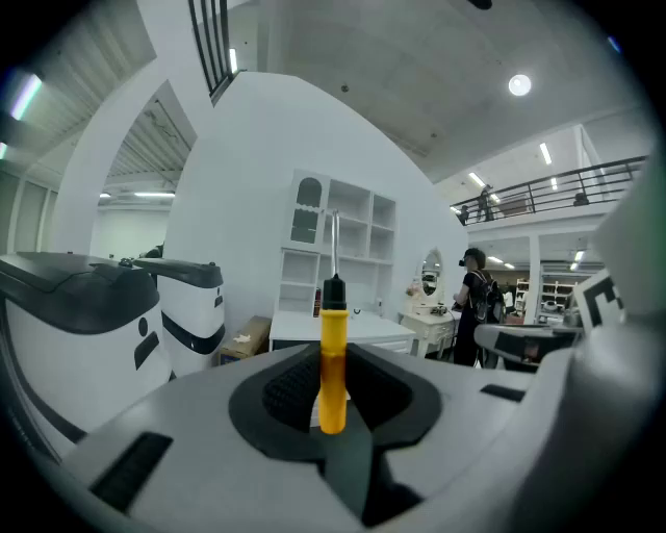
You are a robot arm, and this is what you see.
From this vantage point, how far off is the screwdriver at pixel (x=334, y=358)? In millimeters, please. I'd estimate 99 millimeters.
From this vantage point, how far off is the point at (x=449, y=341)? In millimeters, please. I'd estimate 2013 millimeters.
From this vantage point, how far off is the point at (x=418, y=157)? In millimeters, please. I'd estimate 4600 millimeters.
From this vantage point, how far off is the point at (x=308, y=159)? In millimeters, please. I'd estimate 1449 millimeters.
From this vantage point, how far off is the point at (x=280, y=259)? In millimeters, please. I'd estimate 1146 millimeters.
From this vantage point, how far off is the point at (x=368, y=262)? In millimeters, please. I'd estimate 1624 millimeters.
